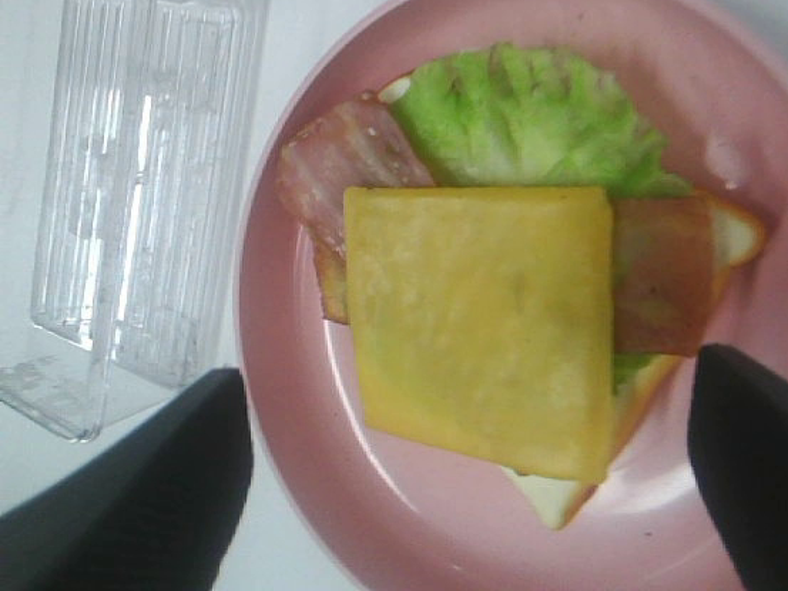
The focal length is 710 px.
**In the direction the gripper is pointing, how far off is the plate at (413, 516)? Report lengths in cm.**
Roughly 10.1cm.

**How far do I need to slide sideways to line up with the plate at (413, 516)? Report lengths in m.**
Left by 0.013m.

